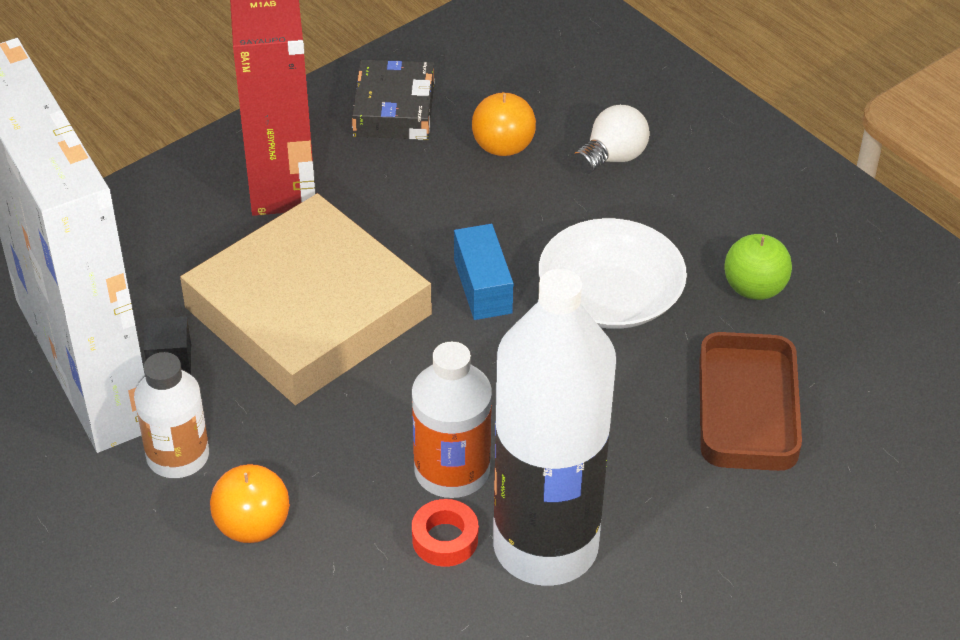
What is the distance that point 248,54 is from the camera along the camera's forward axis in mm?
1675

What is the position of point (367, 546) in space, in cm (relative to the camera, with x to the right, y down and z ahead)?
(-9.3, 18.8, 155.9)

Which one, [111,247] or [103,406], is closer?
[111,247]

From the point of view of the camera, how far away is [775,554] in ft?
5.106

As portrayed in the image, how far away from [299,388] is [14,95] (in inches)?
13.94

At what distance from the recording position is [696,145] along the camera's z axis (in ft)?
6.217

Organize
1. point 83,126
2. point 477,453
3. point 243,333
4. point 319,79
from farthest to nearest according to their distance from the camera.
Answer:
point 83,126, point 319,79, point 243,333, point 477,453

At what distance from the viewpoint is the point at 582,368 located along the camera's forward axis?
4.455 feet

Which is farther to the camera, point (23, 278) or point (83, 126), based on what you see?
point (83, 126)

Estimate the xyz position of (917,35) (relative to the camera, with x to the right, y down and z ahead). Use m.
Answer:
(0.787, -0.512, 3.379)

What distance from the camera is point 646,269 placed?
1.765 meters

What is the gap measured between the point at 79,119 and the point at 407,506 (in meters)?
1.808

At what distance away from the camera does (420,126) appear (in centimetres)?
188.4

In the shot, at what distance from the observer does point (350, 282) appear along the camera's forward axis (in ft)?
5.589

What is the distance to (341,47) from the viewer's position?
10.970 feet

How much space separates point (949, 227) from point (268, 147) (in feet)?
5.272

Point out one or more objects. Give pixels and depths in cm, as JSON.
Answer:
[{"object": "bulb", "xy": [613, 138], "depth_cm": 183.6}]

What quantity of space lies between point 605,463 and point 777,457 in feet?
0.683
